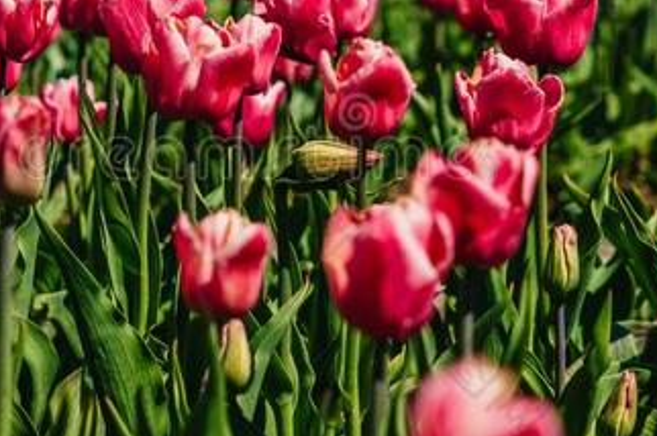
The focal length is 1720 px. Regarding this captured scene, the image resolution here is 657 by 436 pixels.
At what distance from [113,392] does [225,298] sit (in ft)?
1.65

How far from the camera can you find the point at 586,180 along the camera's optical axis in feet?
11.2

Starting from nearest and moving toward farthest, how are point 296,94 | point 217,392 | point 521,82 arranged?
point 217,392
point 521,82
point 296,94

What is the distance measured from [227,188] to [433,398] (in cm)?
170

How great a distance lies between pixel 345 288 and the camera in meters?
1.45

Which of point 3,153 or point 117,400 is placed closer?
point 3,153

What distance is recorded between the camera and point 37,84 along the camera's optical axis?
3.87 metres

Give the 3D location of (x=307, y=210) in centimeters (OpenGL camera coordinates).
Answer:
(-4, 1, -299)

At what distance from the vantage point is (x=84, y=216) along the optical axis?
288 centimetres

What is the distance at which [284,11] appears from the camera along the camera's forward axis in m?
2.57

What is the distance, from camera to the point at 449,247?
1.48 meters

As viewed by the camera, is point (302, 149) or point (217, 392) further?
point (302, 149)

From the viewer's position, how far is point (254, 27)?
217 cm

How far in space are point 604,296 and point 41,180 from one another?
115 cm

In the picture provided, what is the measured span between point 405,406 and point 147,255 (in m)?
0.69

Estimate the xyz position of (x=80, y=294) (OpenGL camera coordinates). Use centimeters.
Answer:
(-31, -10, -214)

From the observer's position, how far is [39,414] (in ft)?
7.27

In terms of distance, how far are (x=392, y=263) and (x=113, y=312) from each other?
0.81m

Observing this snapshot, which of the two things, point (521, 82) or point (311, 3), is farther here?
point (311, 3)

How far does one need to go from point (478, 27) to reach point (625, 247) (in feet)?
2.78

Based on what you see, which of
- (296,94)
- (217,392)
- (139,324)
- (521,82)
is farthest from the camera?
(296,94)

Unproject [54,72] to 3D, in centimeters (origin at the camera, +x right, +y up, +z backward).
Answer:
(-71, 37, -438)

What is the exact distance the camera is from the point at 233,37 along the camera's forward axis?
7.16 ft
